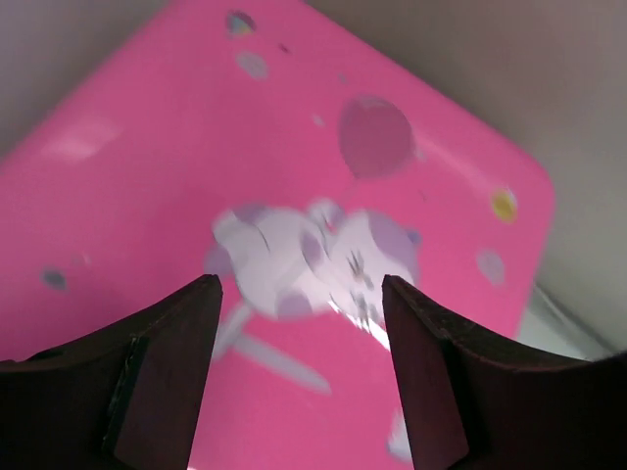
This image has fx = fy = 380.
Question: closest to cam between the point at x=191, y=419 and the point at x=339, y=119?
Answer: point at x=191, y=419

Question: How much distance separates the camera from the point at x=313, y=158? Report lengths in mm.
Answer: 293

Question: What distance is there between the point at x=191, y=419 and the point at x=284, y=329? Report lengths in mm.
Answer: 139

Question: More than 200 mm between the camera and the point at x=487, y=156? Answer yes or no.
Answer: Yes.

